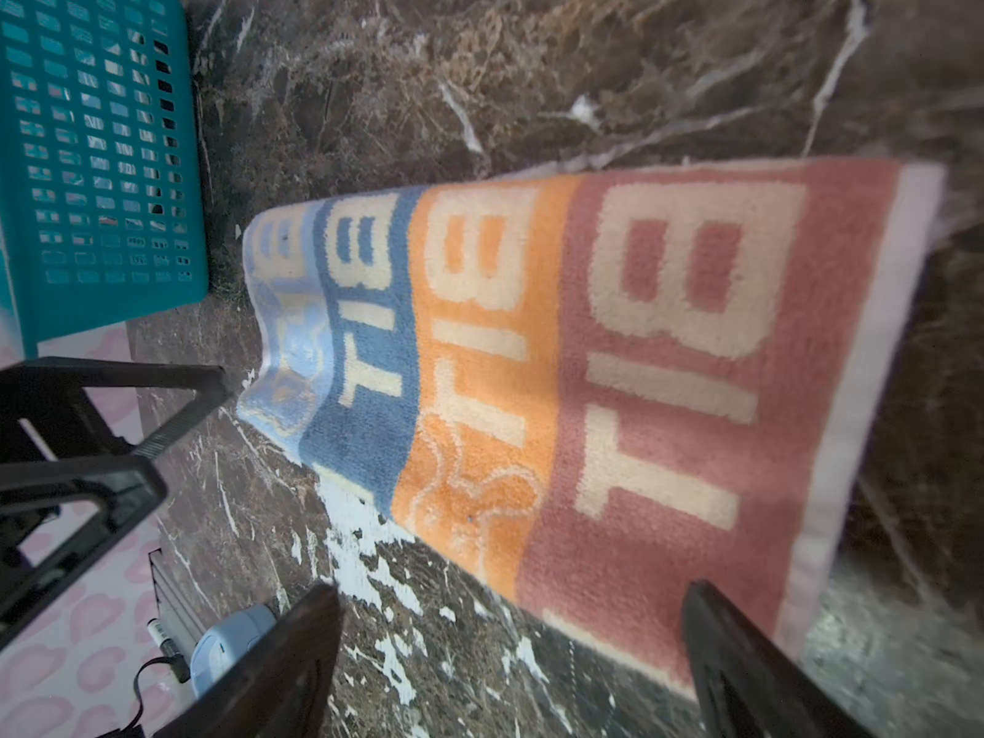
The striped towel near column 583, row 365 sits 6cm from the gripper's fingertips.
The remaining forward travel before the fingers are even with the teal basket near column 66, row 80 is 22cm.
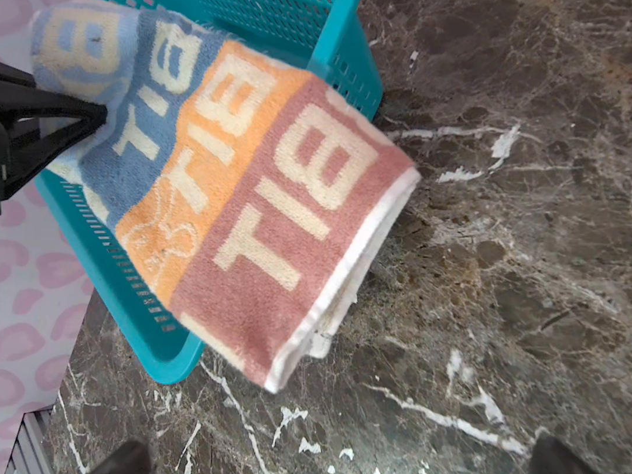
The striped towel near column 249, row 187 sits 15cm from the gripper's fingertips.
